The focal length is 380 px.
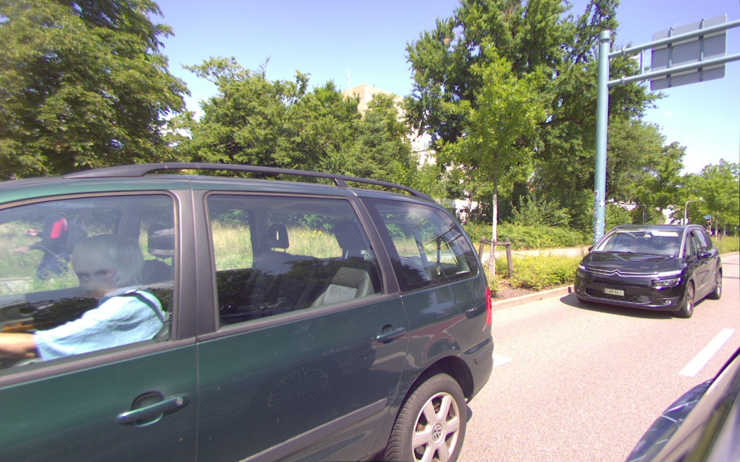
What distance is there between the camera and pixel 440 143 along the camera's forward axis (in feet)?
28.3

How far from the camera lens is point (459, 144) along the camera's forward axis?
8.53m

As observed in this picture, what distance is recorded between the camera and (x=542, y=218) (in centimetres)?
2399

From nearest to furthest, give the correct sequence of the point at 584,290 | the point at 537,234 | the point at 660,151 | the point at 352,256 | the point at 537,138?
1. the point at 352,256
2. the point at 584,290
3. the point at 537,234
4. the point at 537,138
5. the point at 660,151

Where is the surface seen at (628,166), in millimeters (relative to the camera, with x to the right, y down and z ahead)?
(22764, -5047, 33093)

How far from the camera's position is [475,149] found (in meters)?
9.19

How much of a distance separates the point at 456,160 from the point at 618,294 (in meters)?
4.28

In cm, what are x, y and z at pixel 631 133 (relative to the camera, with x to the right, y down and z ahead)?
(2318, -779, 3335)

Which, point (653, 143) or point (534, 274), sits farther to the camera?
point (653, 143)

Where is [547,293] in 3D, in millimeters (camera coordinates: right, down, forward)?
(4026, 1411, 8434)

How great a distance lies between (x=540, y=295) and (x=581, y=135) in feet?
60.9

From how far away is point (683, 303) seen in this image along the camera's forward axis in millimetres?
6364

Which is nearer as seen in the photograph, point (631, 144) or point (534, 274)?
point (534, 274)

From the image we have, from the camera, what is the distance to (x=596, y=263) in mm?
7222

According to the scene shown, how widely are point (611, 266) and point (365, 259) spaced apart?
5.54 m

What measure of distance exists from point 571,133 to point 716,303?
17926mm

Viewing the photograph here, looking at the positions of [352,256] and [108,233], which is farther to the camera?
[352,256]

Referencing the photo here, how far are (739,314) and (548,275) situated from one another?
3252 millimetres

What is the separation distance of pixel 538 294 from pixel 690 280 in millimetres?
2515

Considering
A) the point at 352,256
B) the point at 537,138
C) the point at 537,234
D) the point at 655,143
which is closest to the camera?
the point at 352,256

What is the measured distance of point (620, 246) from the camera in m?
8.81

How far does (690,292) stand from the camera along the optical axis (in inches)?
258

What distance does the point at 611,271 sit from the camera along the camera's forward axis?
6926mm
